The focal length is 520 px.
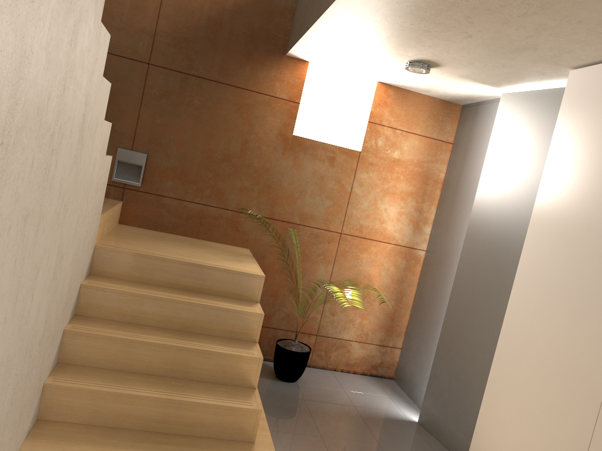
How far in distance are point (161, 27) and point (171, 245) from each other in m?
1.68

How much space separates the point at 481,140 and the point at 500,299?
4.49ft

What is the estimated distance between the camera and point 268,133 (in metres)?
4.23

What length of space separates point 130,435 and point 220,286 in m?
1.06

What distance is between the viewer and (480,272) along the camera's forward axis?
11.8ft

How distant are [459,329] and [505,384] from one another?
30.8 inches

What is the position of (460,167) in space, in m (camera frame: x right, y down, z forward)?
(1.33, -0.48, 4.35)

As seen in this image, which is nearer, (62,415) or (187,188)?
(62,415)

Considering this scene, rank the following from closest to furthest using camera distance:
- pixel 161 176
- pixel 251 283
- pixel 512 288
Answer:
pixel 512 288, pixel 251 283, pixel 161 176

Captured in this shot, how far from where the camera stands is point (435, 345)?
13.7ft

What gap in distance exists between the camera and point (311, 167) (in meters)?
4.34

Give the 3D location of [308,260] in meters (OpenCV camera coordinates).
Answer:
(0.07, 0.30, 4.44)

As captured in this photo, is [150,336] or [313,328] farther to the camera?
[313,328]

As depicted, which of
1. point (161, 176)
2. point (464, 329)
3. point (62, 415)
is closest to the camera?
point (62, 415)

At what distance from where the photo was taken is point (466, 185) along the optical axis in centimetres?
420

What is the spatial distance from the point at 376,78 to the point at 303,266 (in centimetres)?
168

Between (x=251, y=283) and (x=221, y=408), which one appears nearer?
(x=221, y=408)

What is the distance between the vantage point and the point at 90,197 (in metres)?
2.62

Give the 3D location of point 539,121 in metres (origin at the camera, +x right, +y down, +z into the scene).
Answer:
(1.54, -0.67, 3.36)

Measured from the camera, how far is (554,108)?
326cm

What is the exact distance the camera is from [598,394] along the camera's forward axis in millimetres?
2317

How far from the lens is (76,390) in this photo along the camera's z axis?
2.46m

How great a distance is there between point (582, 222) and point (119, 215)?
317cm
